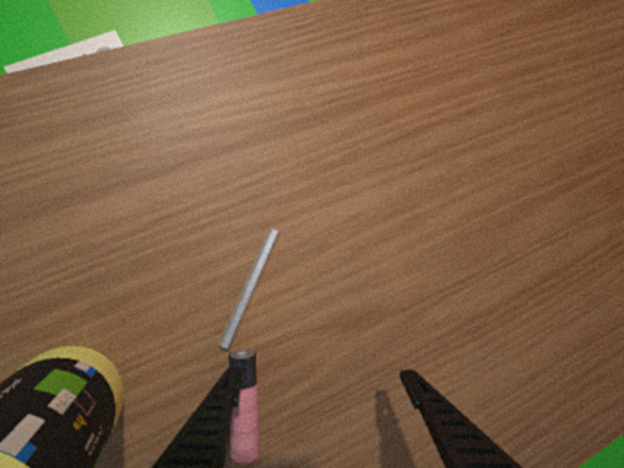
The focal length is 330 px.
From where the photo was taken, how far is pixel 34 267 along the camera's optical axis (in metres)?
0.146

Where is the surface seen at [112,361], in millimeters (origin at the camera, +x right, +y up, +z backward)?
(-100, -63, -158)

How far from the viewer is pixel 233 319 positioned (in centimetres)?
17.2

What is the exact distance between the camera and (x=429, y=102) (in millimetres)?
216

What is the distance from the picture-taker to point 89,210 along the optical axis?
0.502 ft

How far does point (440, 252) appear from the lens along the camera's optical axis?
219 millimetres

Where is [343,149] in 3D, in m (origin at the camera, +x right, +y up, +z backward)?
(0.017, 0.051, -0.197)

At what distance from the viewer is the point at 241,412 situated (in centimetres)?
16.5

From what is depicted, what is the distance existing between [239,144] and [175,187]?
0.138 feet

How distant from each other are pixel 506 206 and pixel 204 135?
199mm

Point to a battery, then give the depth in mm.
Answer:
(246, 410), 166 mm

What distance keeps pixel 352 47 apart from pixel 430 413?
194 millimetres

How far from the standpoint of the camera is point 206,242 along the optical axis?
0.564 feet

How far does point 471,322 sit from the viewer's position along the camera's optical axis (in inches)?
8.89

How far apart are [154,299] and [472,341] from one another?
19.3 cm
